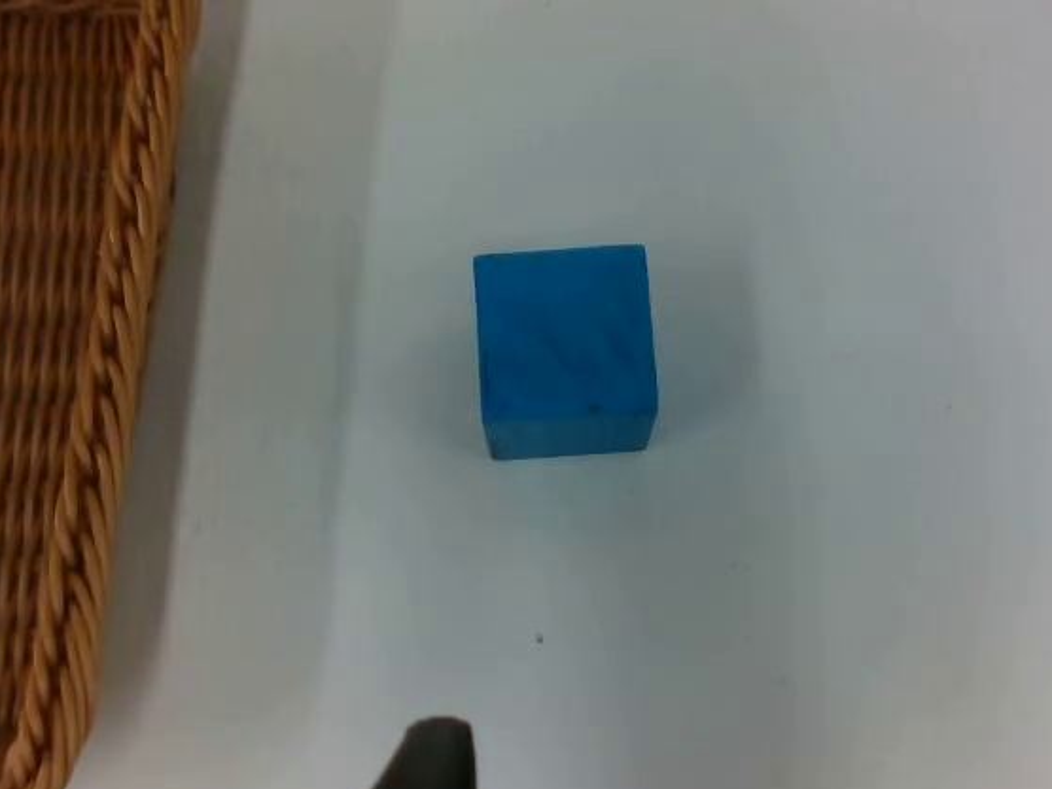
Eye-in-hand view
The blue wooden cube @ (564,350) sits 0.32 metres from the camera.
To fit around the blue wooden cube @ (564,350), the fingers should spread 0.05 metres.
